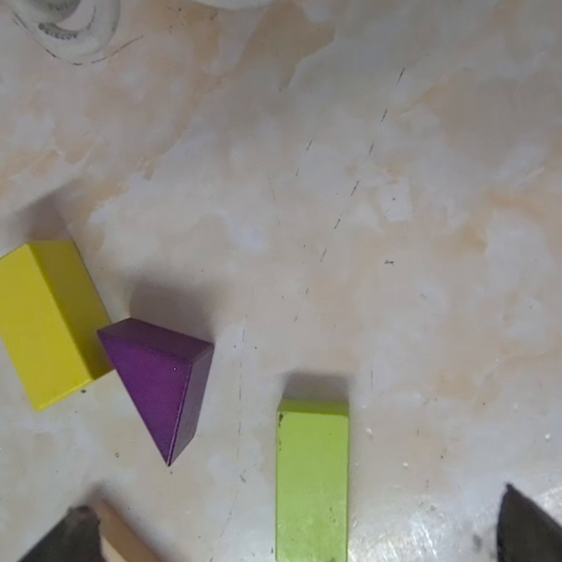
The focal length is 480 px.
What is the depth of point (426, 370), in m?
0.203
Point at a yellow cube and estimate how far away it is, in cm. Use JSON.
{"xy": [38, 291], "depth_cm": 19.5}
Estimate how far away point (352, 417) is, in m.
0.208
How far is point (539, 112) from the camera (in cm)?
19.2
